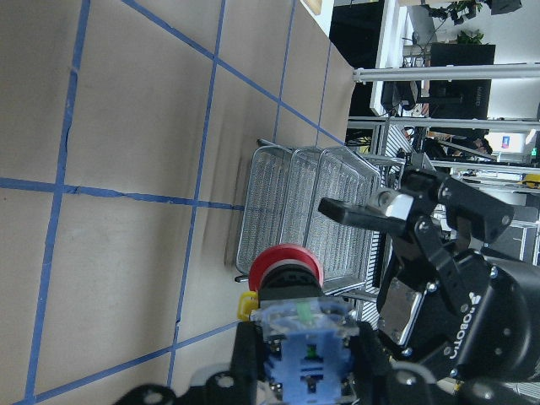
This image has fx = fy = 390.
Seen from the camera, point [15, 373] lies at a depth of sixteen inches.
Between point [83, 176] and point [299, 359], the distance is sixteen inches.
Seen from the camera, point [83, 176] lies at a depth of eighteen inches.
When point [87, 143] and point [162, 298] are compared by camera distance, the farther is point [162, 298].
In this image, the depth of point [461, 332] is roughly eight inches.
Between point [299, 359] and point [61, 143], the object deeper in the scene is point [61, 143].
